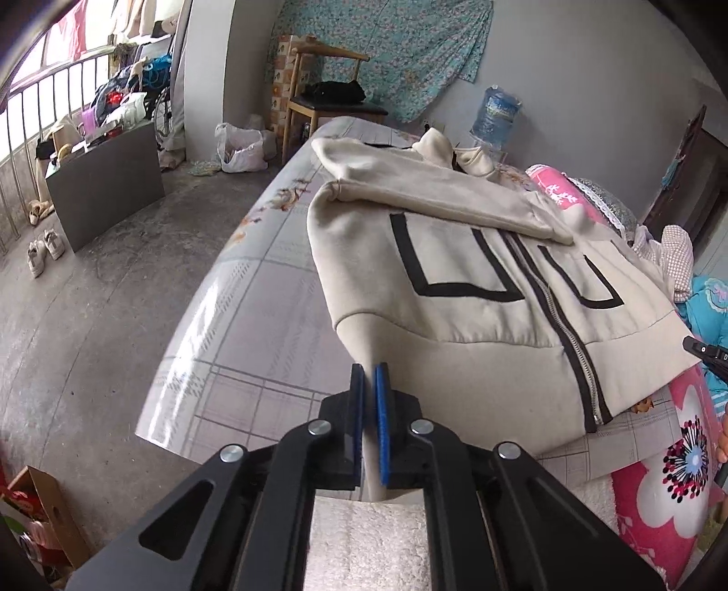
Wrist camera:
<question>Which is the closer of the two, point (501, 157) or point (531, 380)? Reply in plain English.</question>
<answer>It's point (531, 380).</answer>
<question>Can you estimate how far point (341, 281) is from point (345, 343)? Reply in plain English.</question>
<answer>Straight line: 49 millimetres.</answer>
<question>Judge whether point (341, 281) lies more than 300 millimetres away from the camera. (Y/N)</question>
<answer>N</answer>
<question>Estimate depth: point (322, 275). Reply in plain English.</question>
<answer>Roughly 206 millimetres from the viewpoint.</answer>
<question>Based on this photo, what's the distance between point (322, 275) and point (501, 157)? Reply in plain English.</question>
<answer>Straight line: 1912 millimetres.</answer>
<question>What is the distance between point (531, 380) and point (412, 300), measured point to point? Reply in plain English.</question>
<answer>The distance is about 113 millimetres.</answer>
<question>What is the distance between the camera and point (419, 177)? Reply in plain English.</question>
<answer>Close to 365 millimetres.</answer>
